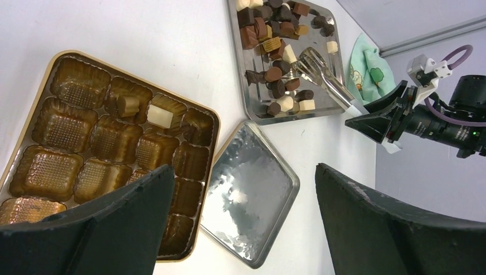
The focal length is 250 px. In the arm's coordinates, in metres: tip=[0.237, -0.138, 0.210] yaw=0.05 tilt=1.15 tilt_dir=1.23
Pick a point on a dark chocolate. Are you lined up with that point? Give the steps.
Dark chocolate: at (245, 14)
Spot straight below the gripper: (137, 170)
Gap right in the picture ≈ 0.155 m
Gap up in the picture ≈ 0.259 m
Picture right, in the arm's axes = (cos(yaw), sin(yaw)) = (cos(0.05), sin(0.05)) = (0.999, 0.050)
Picture up, in the arm's axes = (-sin(yaw), cos(yaw)) = (-0.050, 0.999)
Move = gap right × picture right + gap up × picture up = 0.155 × (0.999, 0.050) + 0.259 × (-0.050, 0.999) = (0.142, 0.266) m
New position = tip + move = (0.237, -0.138) + (0.142, 0.266) = (0.379, 0.128) m
Length of the move = √(0.142² + 0.266²) = 0.302 m
Lined up (within 0.02 m)? 0.302 ≥ 0.02, so no
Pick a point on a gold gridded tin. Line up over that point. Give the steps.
Gold gridded tin: at (86, 150)
Spot straight below the gripper: (137, 170)
Gap right in the picture ≈ -0.056 m
Gap up in the picture ≈ 0.021 m
Picture right, in the arm's axes = (cos(yaw), sin(yaw)) = (cos(0.05), sin(0.05)) = (0.999, 0.050)
Picture up, in the arm's axes = (-sin(yaw), cos(yaw)) = (-0.050, 0.999)
Move = gap right × picture right + gap up × picture up = -0.056 × (0.999, 0.050) + 0.021 × (-0.050, 0.999) = (-0.057, 0.018) m
New position = tip + move = (0.237, -0.138) + (-0.057, 0.018) = (0.180, -0.120) m
Length of the move = √((-0.057)² + 0.018²) = 0.060 m
Already lined up (within 0.02 m)? 0.060 ≥ 0.02, so no
